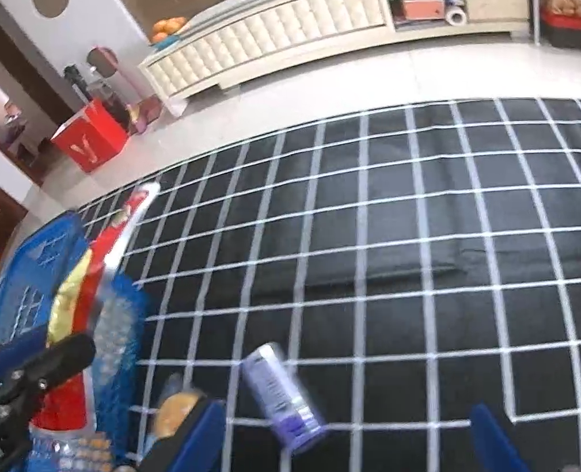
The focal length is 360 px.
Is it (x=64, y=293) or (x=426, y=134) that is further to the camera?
(x=426, y=134)

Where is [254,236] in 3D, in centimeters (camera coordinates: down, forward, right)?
(0.0, 34.6, -3.5)

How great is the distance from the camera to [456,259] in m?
0.245

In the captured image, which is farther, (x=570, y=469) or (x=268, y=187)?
(x=268, y=187)

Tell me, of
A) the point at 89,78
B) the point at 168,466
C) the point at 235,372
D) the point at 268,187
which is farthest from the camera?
the point at 89,78

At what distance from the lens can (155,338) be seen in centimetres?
32.9

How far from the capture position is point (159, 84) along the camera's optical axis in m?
1.603

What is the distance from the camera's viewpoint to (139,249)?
1.403 feet

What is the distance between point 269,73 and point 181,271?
1493 mm

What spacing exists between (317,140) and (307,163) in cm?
3.9

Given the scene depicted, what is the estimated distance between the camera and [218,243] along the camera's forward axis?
36.4 cm

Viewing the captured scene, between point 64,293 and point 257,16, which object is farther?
point 257,16

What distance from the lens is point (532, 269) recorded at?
8.44 inches

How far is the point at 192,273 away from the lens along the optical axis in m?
0.355

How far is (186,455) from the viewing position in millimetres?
78

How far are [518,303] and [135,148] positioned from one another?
6.559 feet

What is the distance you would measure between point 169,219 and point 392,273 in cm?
29.3

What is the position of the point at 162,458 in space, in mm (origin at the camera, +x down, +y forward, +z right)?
(55, 75, -36)

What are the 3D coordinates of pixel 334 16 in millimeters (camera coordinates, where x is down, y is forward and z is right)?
(-930, 1264, 135)

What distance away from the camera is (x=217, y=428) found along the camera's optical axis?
0.100 m

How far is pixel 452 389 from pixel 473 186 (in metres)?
0.178

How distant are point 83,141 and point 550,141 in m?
2.180

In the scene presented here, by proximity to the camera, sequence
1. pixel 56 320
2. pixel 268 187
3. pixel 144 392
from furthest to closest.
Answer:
pixel 268 187 > pixel 144 392 > pixel 56 320
